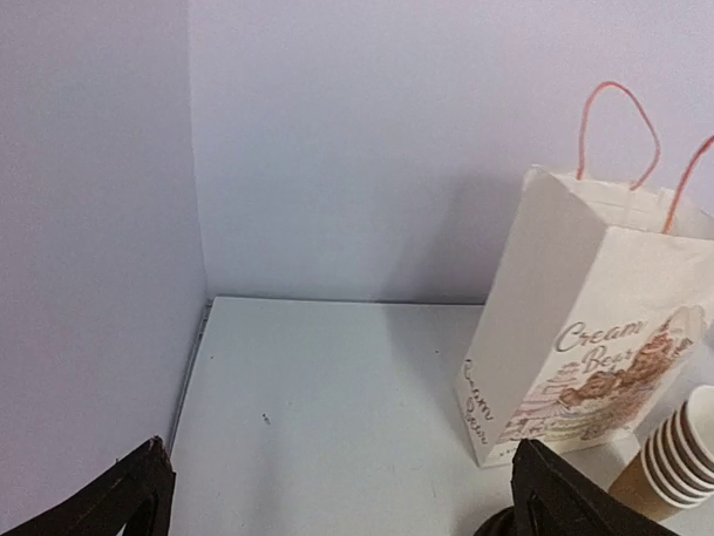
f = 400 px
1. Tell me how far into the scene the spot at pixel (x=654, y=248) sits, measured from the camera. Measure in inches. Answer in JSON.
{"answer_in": 8.4}
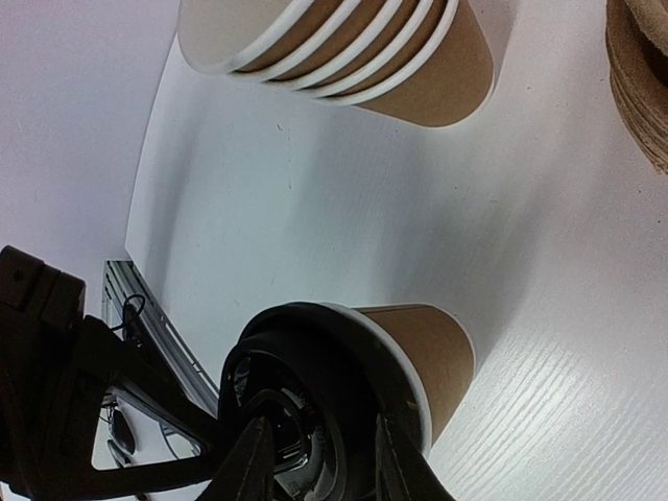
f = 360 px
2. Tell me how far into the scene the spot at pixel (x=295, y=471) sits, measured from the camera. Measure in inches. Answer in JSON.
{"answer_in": 4.5}
